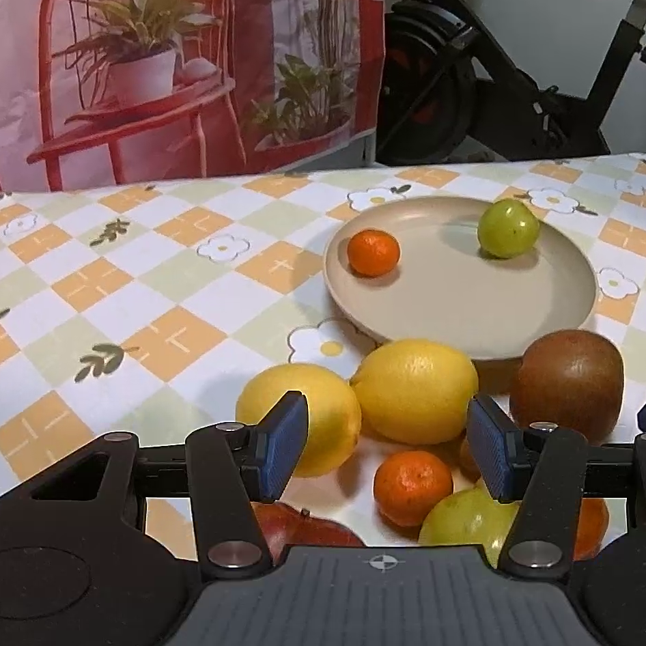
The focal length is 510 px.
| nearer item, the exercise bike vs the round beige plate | round beige plate |
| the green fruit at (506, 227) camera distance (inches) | 15.2 |
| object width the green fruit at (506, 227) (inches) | 1.9 |
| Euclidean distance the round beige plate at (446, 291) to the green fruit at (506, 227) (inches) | 2.8 |
